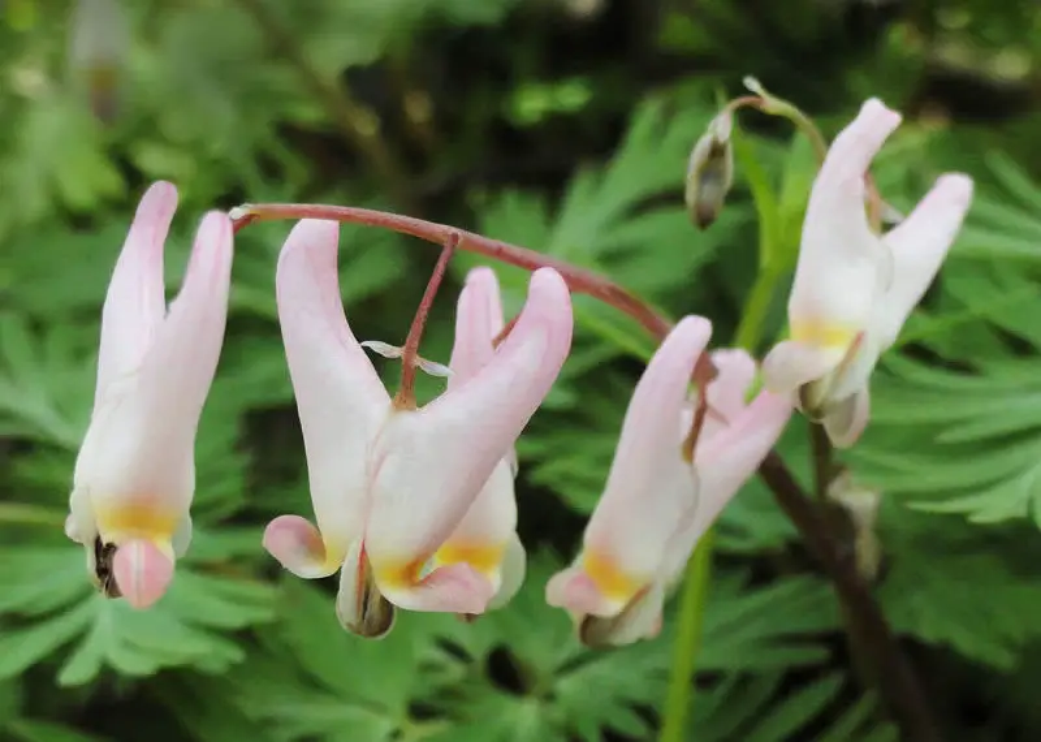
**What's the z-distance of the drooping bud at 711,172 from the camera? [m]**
0.091 meters.

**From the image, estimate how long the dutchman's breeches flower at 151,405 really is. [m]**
0.018 meters.

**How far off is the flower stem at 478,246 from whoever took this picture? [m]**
0.081 meters.

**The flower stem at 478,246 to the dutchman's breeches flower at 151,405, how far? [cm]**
1.7 centimeters.

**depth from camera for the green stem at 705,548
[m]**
0.095 meters.

